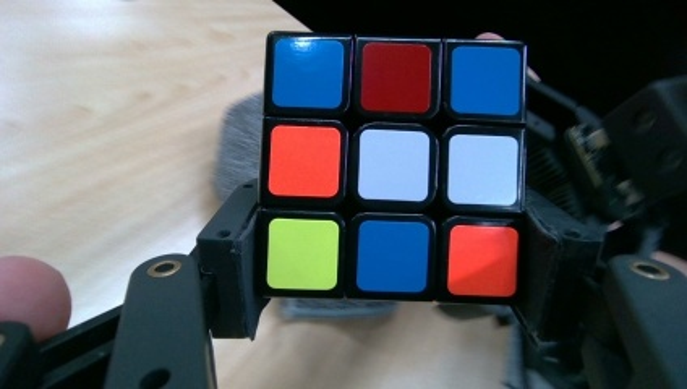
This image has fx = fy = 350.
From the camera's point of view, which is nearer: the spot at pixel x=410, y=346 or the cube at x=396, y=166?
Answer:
It looks like the cube at x=396, y=166 is nearer.
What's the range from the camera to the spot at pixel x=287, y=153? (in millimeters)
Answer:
About 83 mm from the camera.
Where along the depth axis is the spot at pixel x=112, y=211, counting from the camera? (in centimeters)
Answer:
The depth is 20 cm.
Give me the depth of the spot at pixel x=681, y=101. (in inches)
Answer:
Looks like 5 in.
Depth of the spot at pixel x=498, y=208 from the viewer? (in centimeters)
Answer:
Close to 8 cm.
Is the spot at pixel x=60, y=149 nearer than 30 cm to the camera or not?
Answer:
Yes.
